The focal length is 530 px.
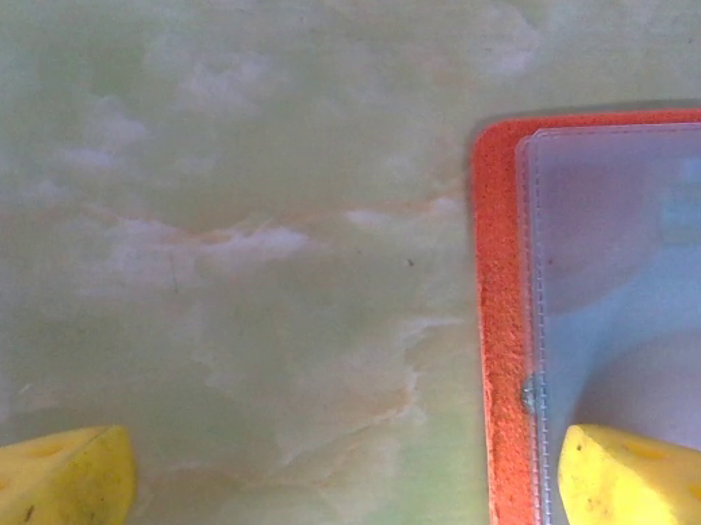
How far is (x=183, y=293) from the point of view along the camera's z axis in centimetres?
9.6

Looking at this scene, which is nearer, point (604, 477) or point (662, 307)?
point (604, 477)

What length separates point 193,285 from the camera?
0.315ft

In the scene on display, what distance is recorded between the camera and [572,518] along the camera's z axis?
3.59 inches

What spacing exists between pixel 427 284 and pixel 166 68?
63 mm

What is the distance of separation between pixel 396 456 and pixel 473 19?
0.281ft

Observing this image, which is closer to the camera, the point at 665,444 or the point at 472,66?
the point at 665,444

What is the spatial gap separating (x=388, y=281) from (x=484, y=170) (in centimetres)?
2.8

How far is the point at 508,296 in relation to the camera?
0.333 feet

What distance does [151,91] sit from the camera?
0.096 m

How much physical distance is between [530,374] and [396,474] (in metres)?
0.031

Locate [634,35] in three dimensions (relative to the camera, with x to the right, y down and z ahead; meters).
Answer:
(0.058, -0.046, 0.108)

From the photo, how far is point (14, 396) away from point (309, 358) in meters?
0.053

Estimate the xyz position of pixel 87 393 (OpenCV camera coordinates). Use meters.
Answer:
(-0.047, 0.023, 0.093)

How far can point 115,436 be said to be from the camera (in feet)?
0.291

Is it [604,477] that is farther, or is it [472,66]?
[472,66]

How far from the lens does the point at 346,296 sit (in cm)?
9.9

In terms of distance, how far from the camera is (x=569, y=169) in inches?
4.07

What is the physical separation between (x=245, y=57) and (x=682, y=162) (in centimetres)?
8.7

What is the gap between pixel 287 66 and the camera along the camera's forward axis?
0.326ft

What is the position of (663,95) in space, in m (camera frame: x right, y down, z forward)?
(0.064, -0.034, 0.108)
